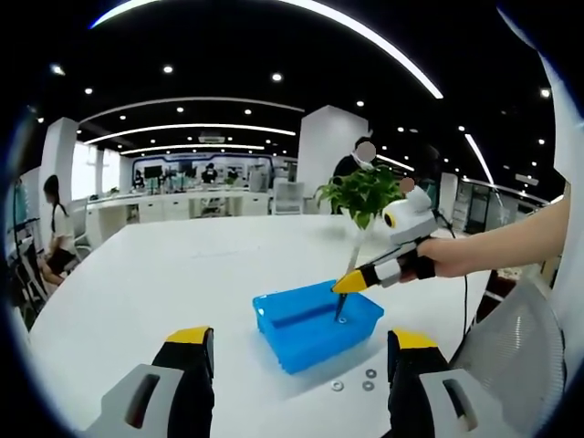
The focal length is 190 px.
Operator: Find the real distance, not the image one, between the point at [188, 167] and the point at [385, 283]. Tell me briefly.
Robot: It comes to 218.4 inches.
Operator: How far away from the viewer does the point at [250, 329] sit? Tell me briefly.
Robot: The depth is 10.8 inches.
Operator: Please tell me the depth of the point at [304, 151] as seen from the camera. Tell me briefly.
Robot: It's 140.2 inches away.
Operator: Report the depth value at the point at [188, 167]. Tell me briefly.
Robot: It's 169.9 inches away.
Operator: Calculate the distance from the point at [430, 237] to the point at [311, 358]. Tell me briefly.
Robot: Approximately 9.1 inches.
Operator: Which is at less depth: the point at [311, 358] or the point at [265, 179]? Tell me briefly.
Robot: Looks like the point at [311, 358].
